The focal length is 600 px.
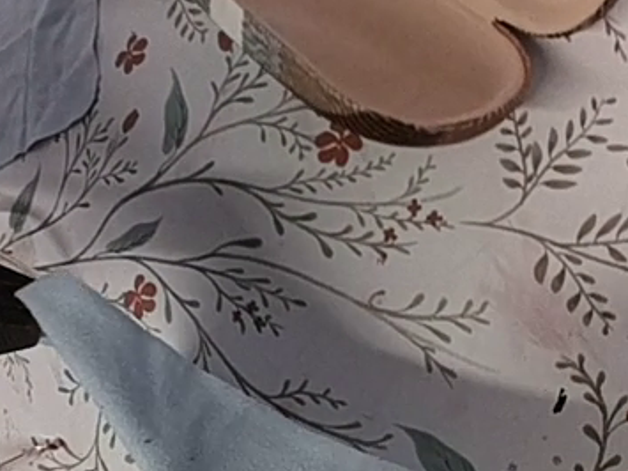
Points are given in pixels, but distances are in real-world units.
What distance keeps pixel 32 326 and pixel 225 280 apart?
6.8 cm

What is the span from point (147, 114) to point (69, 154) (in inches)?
1.83

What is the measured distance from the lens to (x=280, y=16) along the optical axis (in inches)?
5.28

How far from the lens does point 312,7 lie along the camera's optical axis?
14.0 cm

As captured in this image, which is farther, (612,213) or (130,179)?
(130,179)

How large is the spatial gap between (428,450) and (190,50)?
6.16 inches

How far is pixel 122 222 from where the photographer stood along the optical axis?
0.215 metres

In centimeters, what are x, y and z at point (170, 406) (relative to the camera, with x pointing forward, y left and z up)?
(13.0, 3.2, -3.8)

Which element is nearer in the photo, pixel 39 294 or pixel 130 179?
pixel 39 294

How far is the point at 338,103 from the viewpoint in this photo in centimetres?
11.9

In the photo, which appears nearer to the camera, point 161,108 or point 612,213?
point 612,213

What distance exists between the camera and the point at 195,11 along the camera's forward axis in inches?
8.37

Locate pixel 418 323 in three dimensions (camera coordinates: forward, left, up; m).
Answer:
(0.156, -0.027, -0.023)

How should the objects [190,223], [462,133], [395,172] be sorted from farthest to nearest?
[190,223], [395,172], [462,133]

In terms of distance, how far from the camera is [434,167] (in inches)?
6.28

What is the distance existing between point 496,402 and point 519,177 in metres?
0.058

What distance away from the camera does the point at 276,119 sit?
187 millimetres

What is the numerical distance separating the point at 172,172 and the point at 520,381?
132 millimetres

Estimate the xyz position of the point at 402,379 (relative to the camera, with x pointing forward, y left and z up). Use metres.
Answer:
(0.156, -0.023, -0.038)

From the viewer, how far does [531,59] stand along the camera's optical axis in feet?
0.491

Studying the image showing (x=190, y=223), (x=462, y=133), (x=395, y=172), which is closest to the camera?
(x=462, y=133)

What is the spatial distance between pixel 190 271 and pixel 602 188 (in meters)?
0.128

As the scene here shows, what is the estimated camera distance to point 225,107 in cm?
19.8
